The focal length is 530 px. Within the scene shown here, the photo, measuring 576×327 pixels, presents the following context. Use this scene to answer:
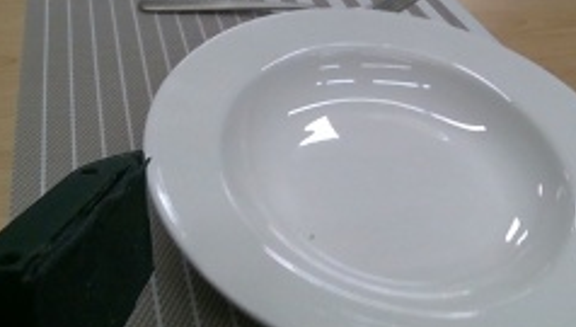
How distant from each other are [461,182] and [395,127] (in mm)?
45

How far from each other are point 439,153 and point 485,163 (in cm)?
2.3

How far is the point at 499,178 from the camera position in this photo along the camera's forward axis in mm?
249

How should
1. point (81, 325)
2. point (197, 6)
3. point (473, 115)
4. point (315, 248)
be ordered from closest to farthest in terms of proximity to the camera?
1. point (81, 325)
2. point (315, 248)
3. point (473, 115)
4. point (197, 6)

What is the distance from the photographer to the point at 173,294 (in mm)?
201

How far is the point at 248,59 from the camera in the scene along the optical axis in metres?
0.256

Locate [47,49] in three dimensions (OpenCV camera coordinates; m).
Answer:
(-0.136, -0.065, 0.305)

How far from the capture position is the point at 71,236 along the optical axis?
71mm

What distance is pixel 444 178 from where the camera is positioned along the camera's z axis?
0.251 m

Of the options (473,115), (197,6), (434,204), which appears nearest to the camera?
(434,204)

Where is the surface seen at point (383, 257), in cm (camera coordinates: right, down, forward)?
(3.9, 3.8, 21.3)

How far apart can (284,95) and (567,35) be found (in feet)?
0.815

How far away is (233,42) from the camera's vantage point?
0.260 meters

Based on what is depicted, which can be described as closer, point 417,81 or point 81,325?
point 81,325

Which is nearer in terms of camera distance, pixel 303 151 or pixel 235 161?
pixel 235 161

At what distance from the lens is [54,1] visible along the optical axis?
0.344 metres

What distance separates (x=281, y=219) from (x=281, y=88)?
7.4 centimetres

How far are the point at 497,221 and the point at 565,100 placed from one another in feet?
0.255

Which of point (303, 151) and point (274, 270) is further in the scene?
point (303, 151)

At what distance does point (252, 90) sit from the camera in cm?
25.0

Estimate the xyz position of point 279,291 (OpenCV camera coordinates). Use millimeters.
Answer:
(-2, 40, 166)

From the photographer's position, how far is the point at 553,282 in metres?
0.186

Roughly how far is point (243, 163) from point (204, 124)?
0.023 meters
